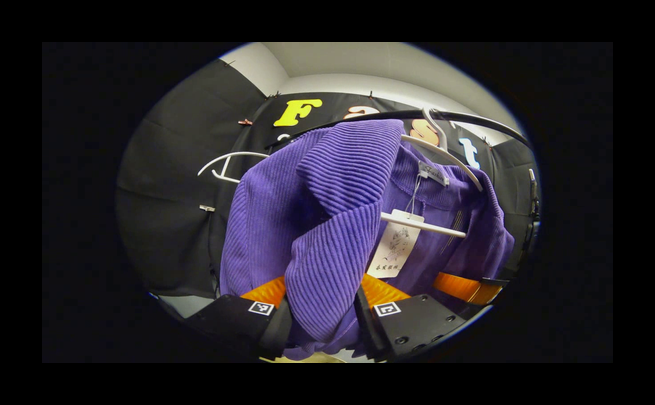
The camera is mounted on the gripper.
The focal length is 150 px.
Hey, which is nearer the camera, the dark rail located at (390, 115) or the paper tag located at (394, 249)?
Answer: The paper tag.
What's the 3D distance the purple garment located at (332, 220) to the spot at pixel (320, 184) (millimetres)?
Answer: About 27 millimetres.
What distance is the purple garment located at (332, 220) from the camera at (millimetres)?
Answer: About 86 millimetres.
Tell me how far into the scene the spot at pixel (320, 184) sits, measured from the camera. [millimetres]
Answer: About 90 millimetres.
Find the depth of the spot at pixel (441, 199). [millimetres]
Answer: About 130 millimetres.
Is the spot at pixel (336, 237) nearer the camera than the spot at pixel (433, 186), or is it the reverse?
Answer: The spot at pixel (336, 237).
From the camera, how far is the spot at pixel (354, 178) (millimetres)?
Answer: About 84 millimetres.
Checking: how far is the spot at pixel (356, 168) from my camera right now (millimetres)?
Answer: About 86 millimetres.
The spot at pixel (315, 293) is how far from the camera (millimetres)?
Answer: About 75 millimetres.
